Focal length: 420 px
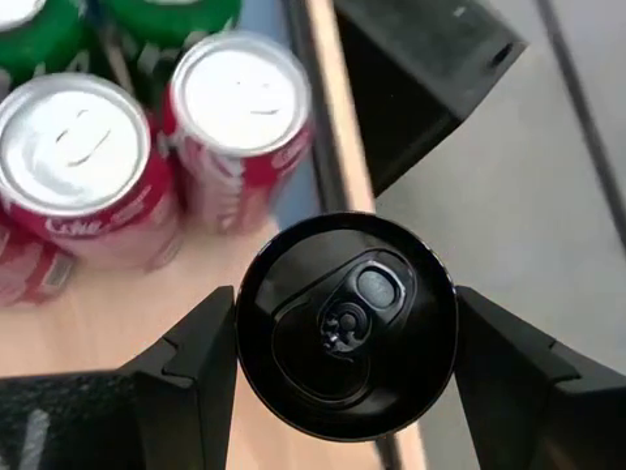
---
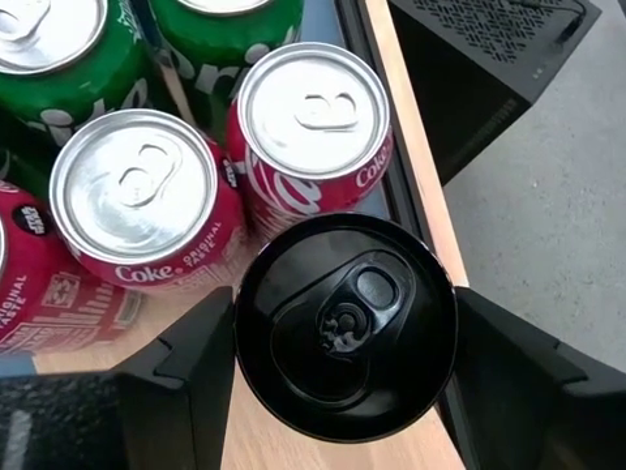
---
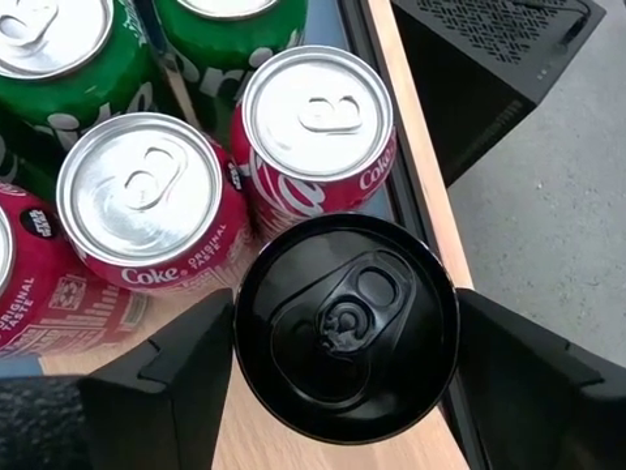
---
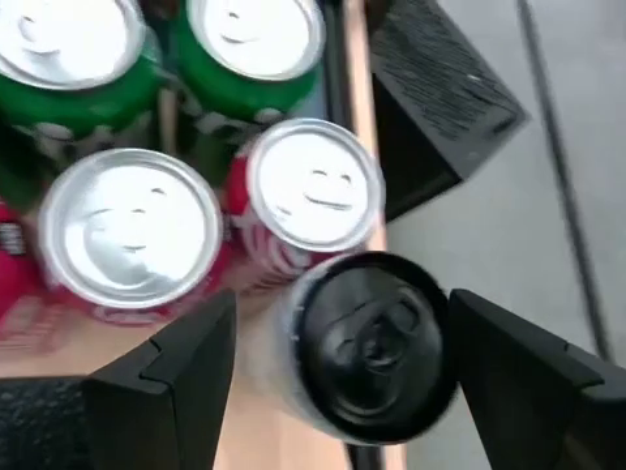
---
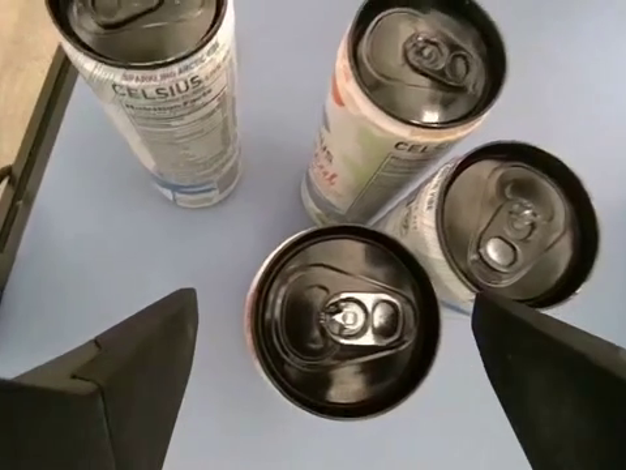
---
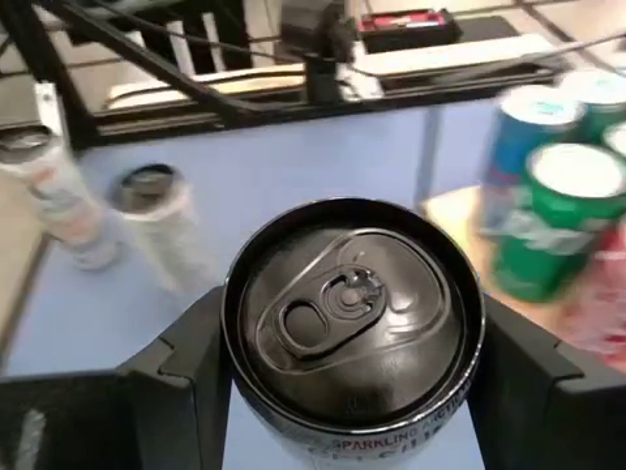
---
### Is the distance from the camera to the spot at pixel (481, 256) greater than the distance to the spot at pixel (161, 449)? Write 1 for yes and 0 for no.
1

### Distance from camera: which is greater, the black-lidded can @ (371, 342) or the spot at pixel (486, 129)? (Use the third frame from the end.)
The spot at pixel (486, 129)

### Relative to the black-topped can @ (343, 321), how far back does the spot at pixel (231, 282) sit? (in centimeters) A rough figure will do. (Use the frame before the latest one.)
15 cm

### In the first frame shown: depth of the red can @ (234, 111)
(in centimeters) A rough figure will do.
16 cm

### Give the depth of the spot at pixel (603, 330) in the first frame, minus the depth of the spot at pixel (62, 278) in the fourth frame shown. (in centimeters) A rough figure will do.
115 cm

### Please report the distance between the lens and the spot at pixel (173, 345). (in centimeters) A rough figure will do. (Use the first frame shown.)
7 cm

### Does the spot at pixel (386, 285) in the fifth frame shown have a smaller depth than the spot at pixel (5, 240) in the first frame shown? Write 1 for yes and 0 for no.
1

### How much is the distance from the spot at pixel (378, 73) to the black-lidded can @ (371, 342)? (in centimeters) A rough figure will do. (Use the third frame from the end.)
70 cm

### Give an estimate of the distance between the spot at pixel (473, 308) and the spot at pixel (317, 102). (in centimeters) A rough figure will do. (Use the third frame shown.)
9 cm

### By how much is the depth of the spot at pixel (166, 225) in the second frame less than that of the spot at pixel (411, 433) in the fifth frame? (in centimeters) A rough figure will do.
13 cm

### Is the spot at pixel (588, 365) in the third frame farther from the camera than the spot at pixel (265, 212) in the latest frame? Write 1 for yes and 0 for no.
0

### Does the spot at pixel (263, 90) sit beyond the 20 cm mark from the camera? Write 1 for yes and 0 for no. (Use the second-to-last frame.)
1

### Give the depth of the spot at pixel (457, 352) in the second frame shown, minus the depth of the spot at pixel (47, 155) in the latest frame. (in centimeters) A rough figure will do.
-27 cm

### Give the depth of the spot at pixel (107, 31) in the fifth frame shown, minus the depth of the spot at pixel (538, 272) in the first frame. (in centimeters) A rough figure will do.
-116 cm

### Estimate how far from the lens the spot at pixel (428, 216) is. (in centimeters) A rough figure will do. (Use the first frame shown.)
125 cm

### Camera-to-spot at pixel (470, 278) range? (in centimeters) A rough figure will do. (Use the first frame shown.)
123 cm

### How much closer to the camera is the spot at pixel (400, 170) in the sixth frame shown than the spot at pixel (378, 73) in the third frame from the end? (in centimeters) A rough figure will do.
18 cm

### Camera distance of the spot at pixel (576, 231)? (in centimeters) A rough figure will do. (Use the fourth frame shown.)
152 cm

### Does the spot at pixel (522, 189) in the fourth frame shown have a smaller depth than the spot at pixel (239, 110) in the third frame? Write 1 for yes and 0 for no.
0

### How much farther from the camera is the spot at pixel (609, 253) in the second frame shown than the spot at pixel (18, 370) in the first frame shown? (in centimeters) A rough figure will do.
94 cm

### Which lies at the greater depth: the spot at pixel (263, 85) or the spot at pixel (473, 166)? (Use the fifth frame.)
The spot at pixel (263, 85)

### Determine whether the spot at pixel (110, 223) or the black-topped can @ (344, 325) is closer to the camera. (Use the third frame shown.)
The black-topped can @ (344, 325)

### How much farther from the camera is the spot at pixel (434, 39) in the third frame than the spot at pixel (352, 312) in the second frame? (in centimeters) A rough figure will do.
59 cm

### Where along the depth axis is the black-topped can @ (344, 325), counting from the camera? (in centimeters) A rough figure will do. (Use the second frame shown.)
10 cm

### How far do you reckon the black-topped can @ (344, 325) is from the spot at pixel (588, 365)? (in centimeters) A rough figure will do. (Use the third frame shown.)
5 cm

